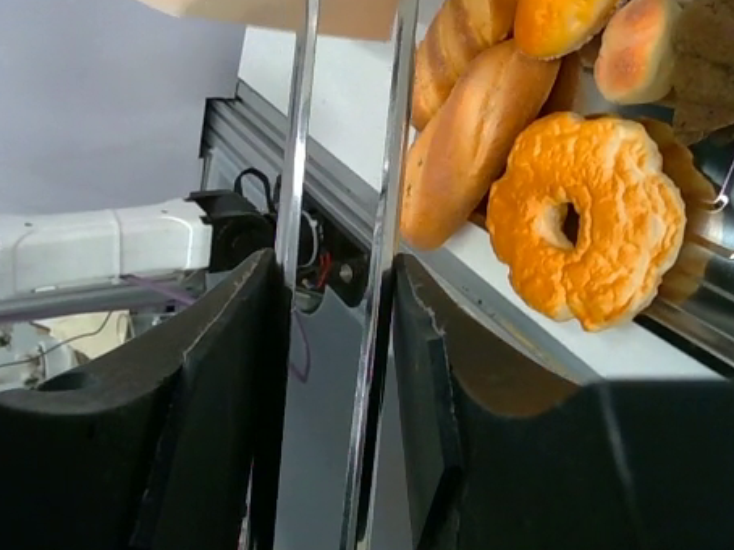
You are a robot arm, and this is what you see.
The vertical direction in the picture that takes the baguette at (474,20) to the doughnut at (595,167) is down.
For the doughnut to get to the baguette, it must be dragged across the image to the left.
